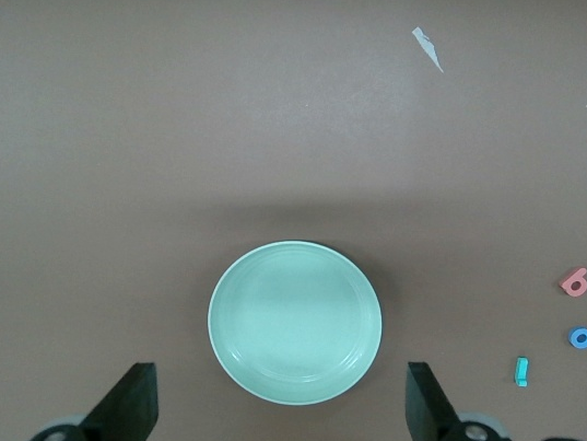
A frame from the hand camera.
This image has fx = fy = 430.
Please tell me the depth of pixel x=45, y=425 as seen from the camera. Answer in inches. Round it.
22 in.

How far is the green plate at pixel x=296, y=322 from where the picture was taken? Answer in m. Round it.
0.50 m.

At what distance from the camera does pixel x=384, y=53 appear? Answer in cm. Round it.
45 cm.

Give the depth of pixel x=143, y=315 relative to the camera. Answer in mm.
525 mm.

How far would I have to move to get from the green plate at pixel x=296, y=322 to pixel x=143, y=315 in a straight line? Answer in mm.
188 mm.

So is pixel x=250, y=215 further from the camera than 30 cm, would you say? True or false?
True.

